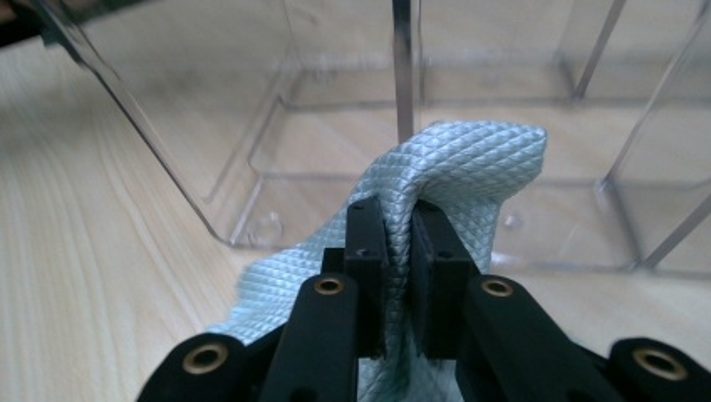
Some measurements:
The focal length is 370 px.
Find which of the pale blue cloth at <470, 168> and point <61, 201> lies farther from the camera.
point <61, 201>
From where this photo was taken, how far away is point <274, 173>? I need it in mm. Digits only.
183
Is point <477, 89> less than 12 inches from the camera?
Yes
